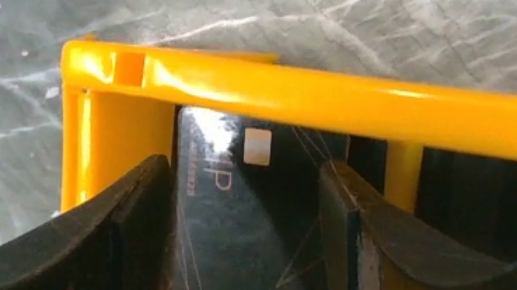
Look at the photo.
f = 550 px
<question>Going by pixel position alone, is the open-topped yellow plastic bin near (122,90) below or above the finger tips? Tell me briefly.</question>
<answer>The open-topped yellow plastic bin near (122,90) appears above the finger tips in the shot.</answer>
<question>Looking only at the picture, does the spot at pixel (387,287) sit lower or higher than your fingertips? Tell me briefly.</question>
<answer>In the picture, the spot at pixel (387,287) appears lower than the fingertips.</answer>
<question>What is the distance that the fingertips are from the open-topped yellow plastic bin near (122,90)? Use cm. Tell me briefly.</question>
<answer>Looks like 4.8 centimetres.</answer>
